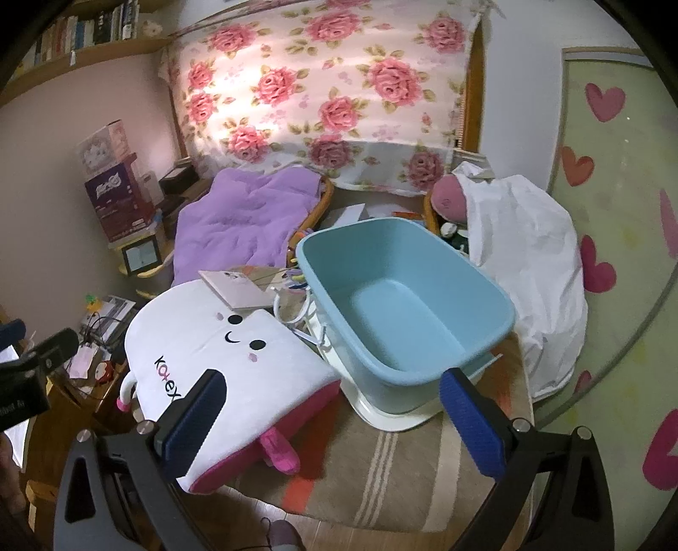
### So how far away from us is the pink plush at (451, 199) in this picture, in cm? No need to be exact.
About 73 centimetres from the camera.

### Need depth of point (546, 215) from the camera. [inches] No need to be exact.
Its depth is about 25 inches.

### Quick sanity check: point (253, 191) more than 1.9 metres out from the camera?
nope

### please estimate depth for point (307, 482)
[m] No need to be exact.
I'd say 0.30 metres.

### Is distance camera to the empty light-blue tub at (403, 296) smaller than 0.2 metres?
nope

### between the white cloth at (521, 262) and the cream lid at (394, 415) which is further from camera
The white cloth is the farther one.

